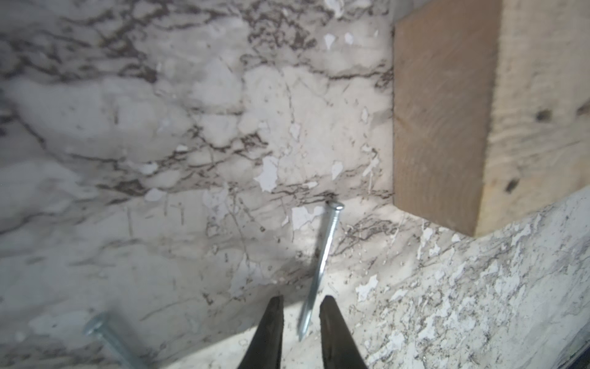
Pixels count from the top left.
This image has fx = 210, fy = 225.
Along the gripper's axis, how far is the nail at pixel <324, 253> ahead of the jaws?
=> 13 mm
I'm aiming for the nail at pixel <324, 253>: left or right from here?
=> right
